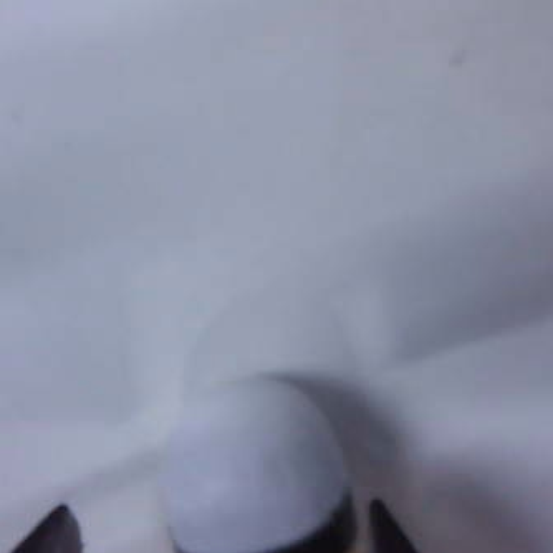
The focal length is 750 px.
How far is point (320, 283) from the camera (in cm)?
11.9
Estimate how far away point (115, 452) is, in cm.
12.0
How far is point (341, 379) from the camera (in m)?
0.12
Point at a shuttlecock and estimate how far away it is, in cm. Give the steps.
Pixel: (262, 520)
Opposite edges: (167, 520), (350, 491)
Span in the image = sqrt((350 - 167)^2 + (520 - 491)^2) = 185 px
Actual span: about 2.8 cm
Depth = focal length * actual span / span in the image = 750 * 2.8 / 185 = 11.4 cm
